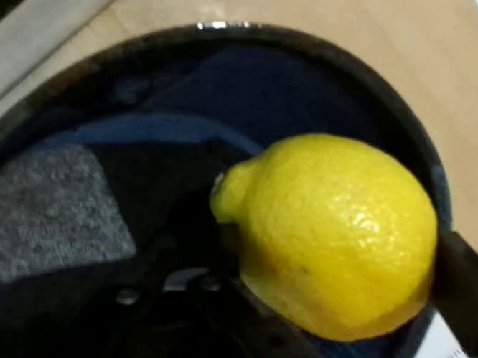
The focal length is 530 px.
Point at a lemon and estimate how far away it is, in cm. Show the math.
Location: (327, 206)
Opposite edges: (291, 137), (378, 334)
Apparent span = √((378 − 291)² + (334 − 137)²) = 215 px
Physical span ≈ 6.5 cm
Depth = focal length × physical span / apparent span = 530 × 6.5 / 215 = 16.0 cm
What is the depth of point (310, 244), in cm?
14.9
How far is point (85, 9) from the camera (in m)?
0.199
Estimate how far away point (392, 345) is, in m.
0.223
